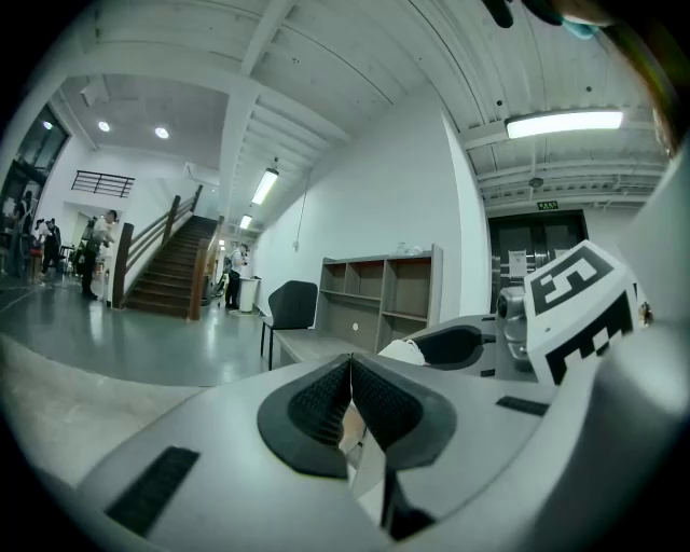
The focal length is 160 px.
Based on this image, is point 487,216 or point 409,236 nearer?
point 409,236

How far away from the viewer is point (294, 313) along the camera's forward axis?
128.0cm

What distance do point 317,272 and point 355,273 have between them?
627mm

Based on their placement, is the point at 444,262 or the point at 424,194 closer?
the point at 444,262

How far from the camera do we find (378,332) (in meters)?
0.792

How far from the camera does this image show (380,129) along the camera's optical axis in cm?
116.2

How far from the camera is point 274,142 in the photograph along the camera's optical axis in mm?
1725

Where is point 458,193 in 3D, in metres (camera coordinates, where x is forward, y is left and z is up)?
(0.684, -0.572, 0.413)

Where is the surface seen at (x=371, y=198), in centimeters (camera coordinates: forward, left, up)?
(113.6, -18.5, 56.0)

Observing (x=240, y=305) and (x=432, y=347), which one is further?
(x=240, y=305)

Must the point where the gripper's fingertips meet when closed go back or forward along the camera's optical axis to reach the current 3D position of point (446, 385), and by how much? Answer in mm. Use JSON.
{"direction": "back", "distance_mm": 54}

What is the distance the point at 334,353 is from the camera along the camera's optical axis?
2.853 ft

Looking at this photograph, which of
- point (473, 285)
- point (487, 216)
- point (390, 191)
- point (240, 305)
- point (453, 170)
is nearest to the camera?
point (453, 170)

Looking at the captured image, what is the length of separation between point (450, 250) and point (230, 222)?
5088mm

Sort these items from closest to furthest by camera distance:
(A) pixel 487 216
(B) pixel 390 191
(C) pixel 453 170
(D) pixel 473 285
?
(C) pixel 453 170, (D) pixel 473 285, (B) pixel 390 191, (A) pixel 487 216

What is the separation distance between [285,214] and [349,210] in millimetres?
1934

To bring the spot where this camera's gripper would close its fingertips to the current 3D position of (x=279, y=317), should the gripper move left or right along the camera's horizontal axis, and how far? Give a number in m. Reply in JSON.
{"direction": "left", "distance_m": 0.527}

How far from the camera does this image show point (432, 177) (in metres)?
0.779

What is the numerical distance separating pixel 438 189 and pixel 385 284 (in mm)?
594

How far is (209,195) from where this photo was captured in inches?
165.75

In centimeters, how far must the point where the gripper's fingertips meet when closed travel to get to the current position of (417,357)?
7.6

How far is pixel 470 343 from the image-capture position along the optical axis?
128mm

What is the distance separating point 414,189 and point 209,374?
6.335 feet

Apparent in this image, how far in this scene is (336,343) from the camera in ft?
3.413

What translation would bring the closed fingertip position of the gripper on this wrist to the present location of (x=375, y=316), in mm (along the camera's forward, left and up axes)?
(876, -174, -209)

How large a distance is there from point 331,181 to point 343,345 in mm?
1638

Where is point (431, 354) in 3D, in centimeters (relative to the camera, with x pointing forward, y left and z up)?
(15.7, -9.4, -8.8)
